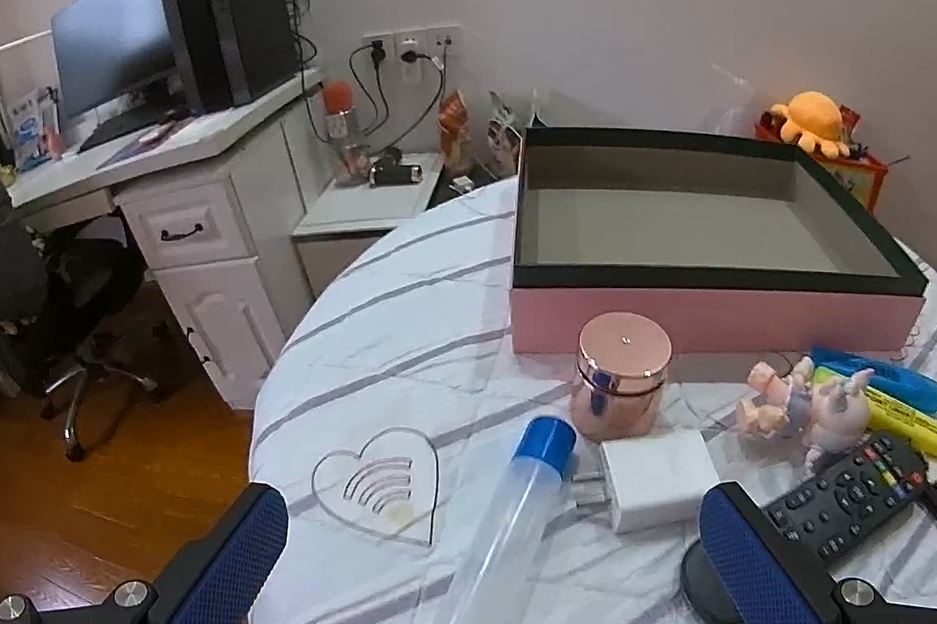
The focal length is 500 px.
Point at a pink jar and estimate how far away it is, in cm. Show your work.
Pixel: (624, 352)
Endpoints: (578, 372), (663, 383)
Apparent size = √((663 − 578)² + (383 − 372)²) = 86 px
True size ≈ 4.0 cm
Distance = focal length × true size ÷ apparent size = 500 × 4.0 ÷ 86 = 23.3 cm
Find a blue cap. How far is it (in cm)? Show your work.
Pixel: (548, 439)
Endpoints: (524, 433), (572, 451)
Apparent size = √((572 − 524)² + (451 − 433)²) = 51 px
True size ≈ 2.3 cm
Distance = focal length × true size ÷ apparent size = 500 × 2.3 ÷ 51 = 22.5 cm
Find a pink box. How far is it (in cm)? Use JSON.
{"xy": [733, 242], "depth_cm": 36.8}
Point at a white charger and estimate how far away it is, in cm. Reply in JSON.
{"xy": [656, 480], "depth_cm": 20.2}
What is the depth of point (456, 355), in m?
0.293
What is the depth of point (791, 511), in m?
0.186
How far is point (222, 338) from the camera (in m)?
1.034
